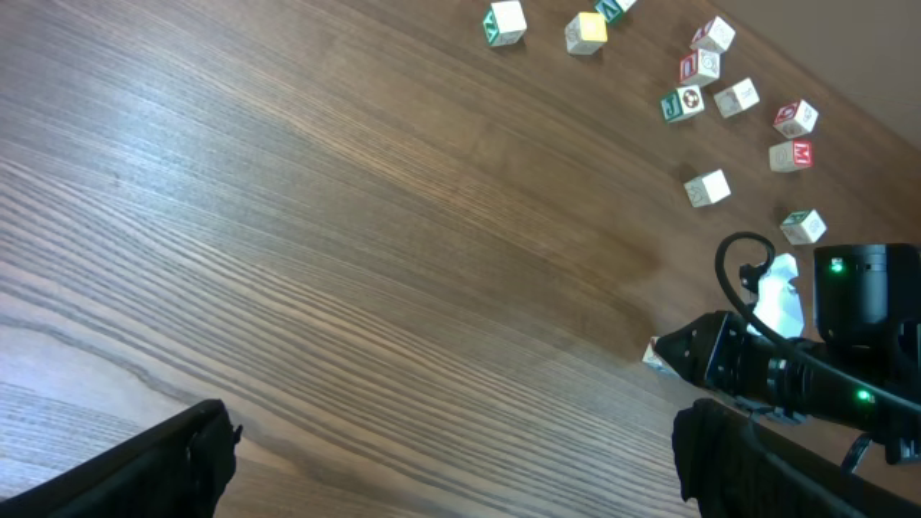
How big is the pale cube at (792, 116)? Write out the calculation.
True span ≈ 4.1 cm
Endpoints: (783, 107), (807, 131)
Span in the image = √((807 - 783)² + (131 - 107)²) = 34 px
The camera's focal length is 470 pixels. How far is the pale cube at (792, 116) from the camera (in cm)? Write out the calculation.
Distance from the camera = focal length · true span / span in the image = 470 · 4.1 / 34 = 56.7 cm
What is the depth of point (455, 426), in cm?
43.7
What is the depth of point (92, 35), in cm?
37.8
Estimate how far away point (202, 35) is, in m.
0.401
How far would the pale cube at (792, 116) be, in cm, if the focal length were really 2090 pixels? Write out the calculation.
Distance from the camera = focal length · true span / span in the image = 2090 · 4.1 / 34 = 252.0 cm
